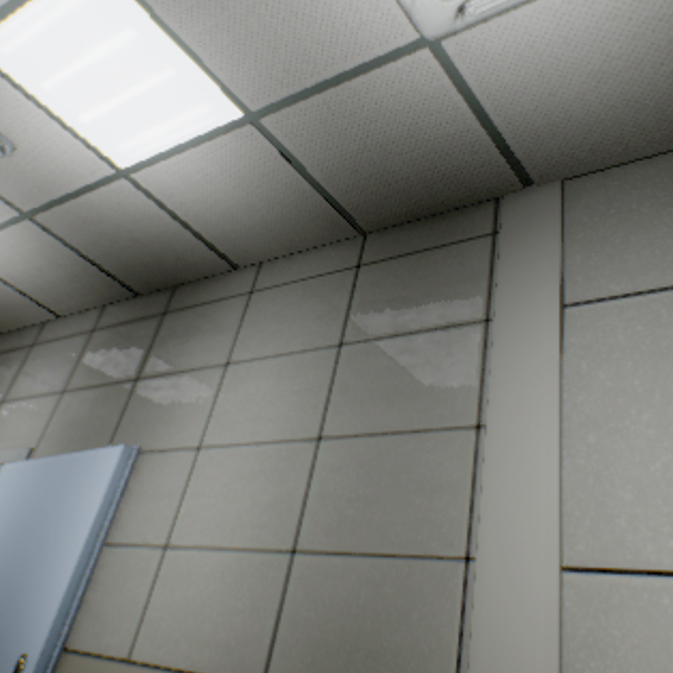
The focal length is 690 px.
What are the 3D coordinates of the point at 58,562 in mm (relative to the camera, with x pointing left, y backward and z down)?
(1357, -3665, 1059)

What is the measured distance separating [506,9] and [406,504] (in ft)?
6.40

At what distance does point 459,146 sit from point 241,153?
1126 mm

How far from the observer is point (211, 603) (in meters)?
3.23

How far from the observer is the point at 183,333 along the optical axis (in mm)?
4461

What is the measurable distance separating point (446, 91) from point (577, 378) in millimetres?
1288

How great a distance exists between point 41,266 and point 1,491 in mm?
1498

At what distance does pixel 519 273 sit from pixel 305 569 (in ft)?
5.00

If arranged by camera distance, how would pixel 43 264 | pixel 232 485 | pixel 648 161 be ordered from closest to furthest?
1. pixel 648 161
2. pixel 232 485
3. pixel 43 264

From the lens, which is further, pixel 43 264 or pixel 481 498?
pixel 43 264

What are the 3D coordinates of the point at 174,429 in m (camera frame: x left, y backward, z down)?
(0.90, -4.00, 0.48)

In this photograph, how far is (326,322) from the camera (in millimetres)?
3675

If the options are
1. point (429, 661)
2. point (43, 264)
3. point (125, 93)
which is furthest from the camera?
point (43, 264)

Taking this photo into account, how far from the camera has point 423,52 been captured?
2.65m

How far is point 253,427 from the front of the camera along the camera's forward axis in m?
3.61

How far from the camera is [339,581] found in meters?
2.88

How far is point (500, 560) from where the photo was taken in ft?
8.19

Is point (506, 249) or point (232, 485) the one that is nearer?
point (506, 249)

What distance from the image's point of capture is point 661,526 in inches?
88.9

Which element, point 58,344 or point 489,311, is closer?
point 489,311

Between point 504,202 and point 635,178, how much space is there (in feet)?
2.02

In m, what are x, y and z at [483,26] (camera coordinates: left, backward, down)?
(-0.57, -2.48, -1.21)

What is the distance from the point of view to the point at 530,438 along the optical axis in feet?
8.63
